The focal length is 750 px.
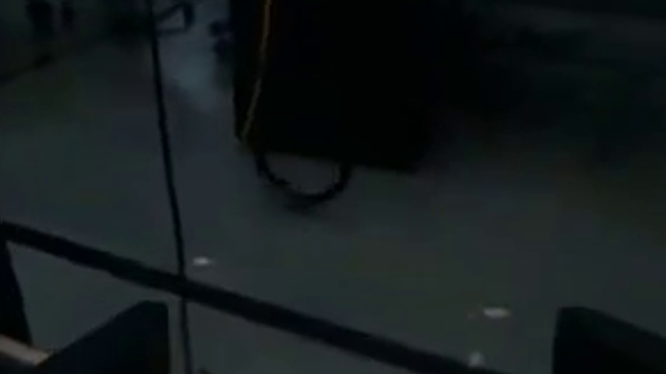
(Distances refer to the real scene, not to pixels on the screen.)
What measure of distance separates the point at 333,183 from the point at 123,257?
25.54 inches

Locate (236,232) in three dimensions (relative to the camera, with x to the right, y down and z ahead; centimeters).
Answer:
(-26.2, 12.2, 201.1)

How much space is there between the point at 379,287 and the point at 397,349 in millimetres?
222

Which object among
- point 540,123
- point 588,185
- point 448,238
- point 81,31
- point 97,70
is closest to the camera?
point 448,238

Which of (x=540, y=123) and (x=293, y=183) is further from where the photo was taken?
(x=540, y=123)

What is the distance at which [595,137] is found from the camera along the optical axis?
2560 mm

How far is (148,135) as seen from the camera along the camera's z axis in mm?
2548

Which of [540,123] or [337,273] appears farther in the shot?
[540,123]

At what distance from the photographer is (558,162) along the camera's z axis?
2386 millimetres

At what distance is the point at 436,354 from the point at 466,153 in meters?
0.978

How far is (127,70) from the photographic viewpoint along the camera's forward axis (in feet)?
10.261

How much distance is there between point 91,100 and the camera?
2.819 meters

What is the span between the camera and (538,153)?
2434 millimetres

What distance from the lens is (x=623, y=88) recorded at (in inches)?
115.29

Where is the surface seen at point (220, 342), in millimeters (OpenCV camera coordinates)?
(-246, 339, 1613)

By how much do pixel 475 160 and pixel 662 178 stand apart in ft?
1.828

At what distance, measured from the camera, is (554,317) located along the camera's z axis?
1.714m

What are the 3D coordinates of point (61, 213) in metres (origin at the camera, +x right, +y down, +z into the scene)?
(-0.770, 0.075, 2.085)

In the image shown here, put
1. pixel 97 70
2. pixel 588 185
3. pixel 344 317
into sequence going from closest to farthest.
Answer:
1. pixel 344 317
2. pixel 588 185
3. pixel 97 70

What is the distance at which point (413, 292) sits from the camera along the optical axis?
5.876ft

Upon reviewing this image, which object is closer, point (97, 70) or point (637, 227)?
point (637, 227)

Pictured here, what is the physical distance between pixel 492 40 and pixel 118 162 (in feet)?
5.197

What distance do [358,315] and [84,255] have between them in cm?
72.9
